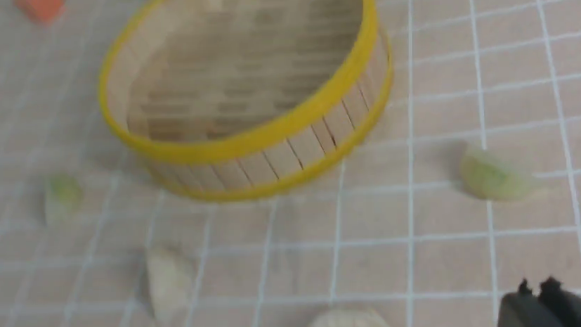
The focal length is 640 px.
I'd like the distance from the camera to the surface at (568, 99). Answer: 43.4 cm
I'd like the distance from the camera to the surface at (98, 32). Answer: 67.9 cm
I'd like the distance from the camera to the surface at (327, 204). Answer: 44.8 cm
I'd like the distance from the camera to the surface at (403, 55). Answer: 51.3 cm
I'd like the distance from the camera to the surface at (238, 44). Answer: 54.9 cm
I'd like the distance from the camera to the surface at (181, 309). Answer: 43.4 cm
